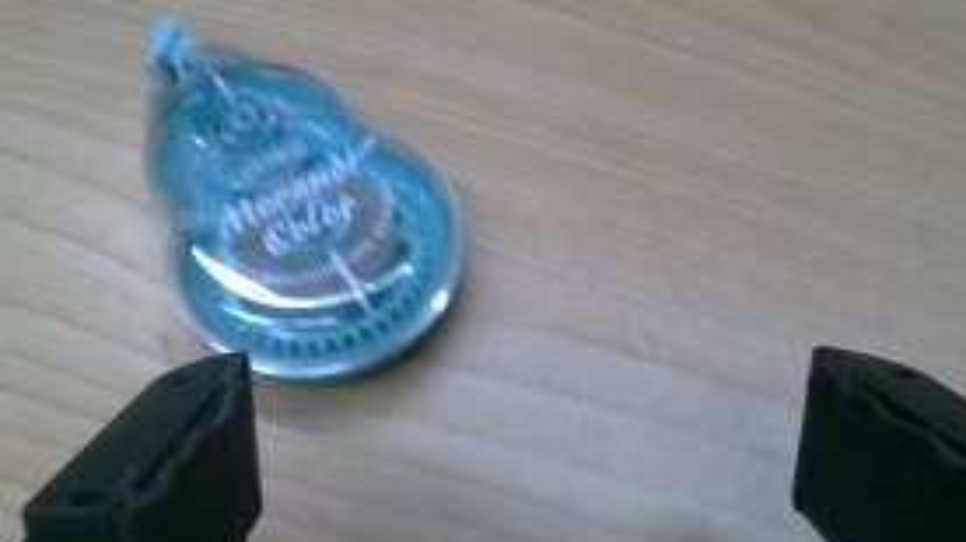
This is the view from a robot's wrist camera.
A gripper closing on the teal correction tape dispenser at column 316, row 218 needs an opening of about 0.050 m.
